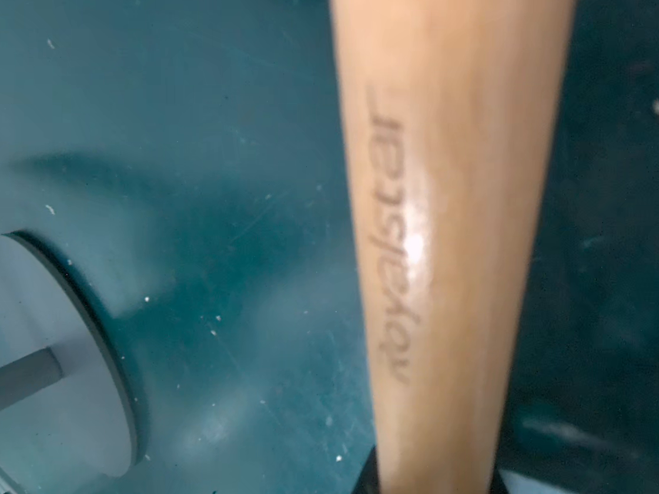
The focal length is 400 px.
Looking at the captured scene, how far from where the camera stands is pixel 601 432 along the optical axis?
0.233ft

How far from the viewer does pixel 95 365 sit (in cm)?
23.2

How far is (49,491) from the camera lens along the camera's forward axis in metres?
0.427

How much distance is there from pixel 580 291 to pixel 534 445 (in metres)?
0.038

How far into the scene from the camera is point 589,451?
0.074 metres

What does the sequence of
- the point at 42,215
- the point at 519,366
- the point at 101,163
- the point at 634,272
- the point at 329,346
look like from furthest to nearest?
the point at 42,215
the point at 101,163
the point at 329,346
the point at 519,366
the point at 634,272

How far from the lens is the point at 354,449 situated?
126 mm

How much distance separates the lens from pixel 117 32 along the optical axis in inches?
5.47

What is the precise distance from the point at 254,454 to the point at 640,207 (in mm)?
159

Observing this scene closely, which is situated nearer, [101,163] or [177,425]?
[101,163]

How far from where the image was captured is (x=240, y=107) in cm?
11.3

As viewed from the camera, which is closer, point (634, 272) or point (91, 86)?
point (634, 272)

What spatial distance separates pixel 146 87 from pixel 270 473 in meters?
0.134

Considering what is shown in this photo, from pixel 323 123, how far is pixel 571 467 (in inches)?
3.62

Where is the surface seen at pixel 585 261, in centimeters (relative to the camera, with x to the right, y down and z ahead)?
(4.7, 0.2, 6.4)

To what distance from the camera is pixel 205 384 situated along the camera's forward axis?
0.175m

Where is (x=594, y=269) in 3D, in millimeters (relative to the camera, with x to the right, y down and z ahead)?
(48, 4, 64)

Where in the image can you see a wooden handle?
(455, 202)
